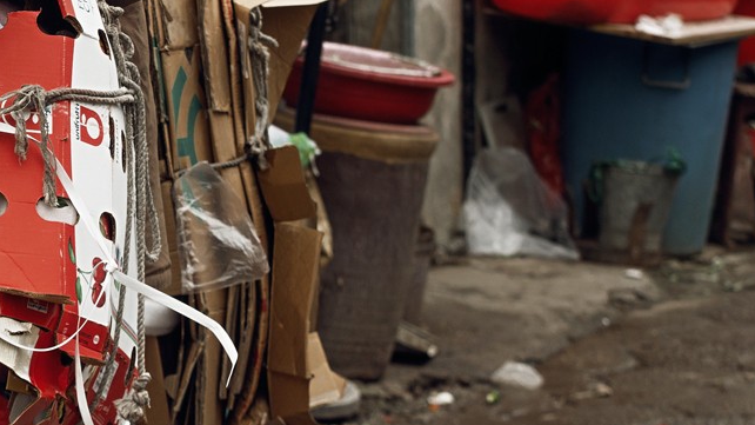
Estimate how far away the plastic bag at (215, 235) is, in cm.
330.7
